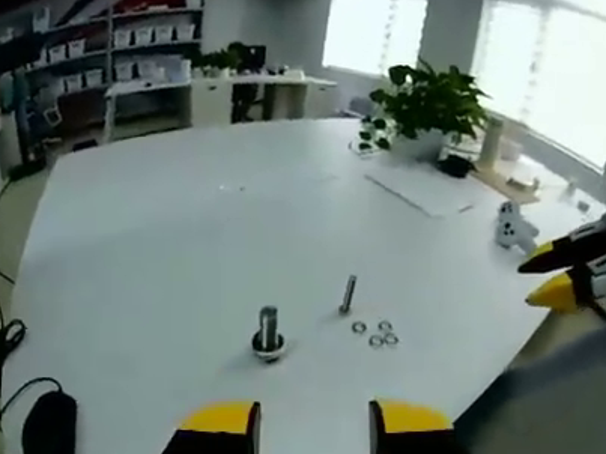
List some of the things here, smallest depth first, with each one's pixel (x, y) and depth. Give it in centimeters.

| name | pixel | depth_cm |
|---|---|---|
| green potted plant | [421, 108] | 89.1 |
| white cabinet | [209, 102] | 255.7 |
| white cabinet | [321, 99] | 313.8 |
| white storage box | [121, 36] | 317.5 |
| white storage box | [143, 35] | 334.4 |
| white storage box | [161, 33] | 346.9 |
| white storage box | [124, 71] | 355.2 |

